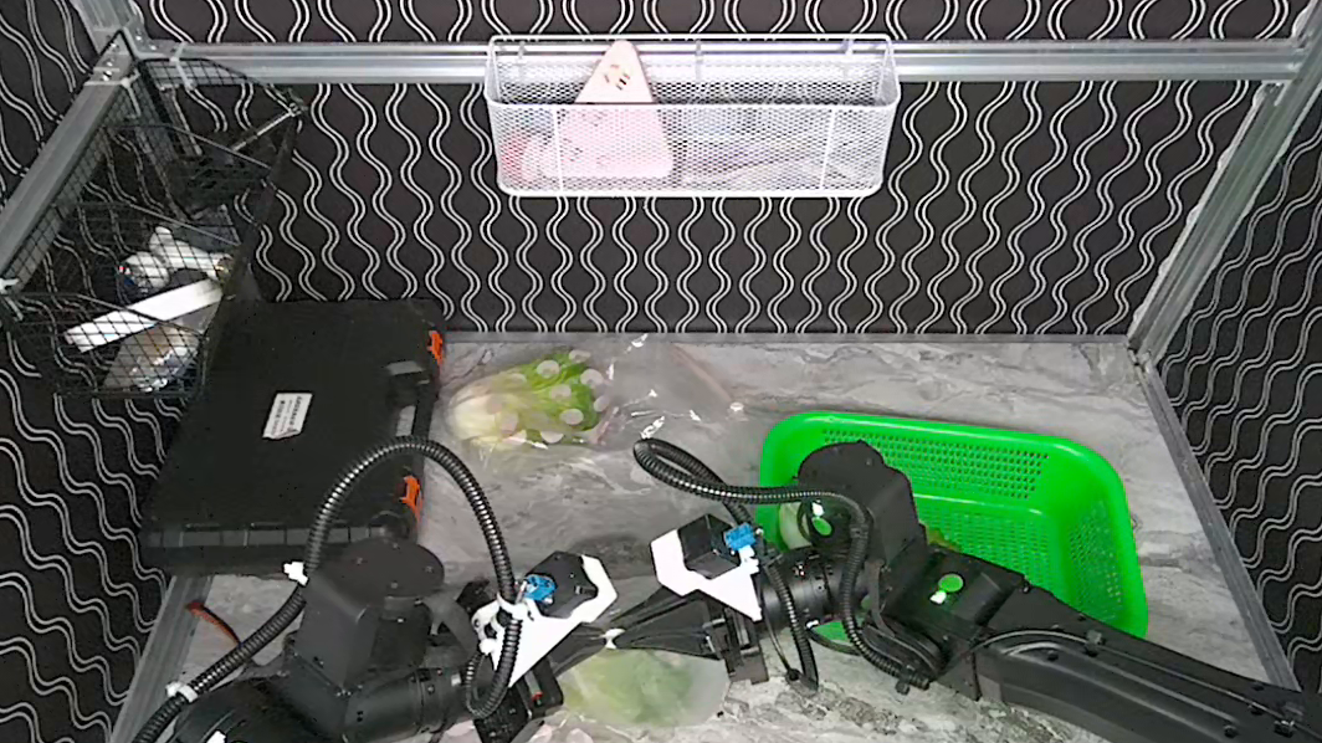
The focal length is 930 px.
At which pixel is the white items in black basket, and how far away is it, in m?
(169, 290), 0.767 m
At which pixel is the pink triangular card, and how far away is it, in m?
(615, 128), 0.882 m
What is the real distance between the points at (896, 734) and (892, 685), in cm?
5.0
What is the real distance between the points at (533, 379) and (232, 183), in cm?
36.9
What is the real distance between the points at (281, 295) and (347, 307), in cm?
8.9
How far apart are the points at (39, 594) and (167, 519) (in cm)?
15.9
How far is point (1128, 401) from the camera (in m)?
1.166
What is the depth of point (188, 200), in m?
0.942
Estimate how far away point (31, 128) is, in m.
0.821
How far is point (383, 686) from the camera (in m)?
0.505
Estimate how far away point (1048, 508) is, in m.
1.033
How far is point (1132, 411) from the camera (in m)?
1.156
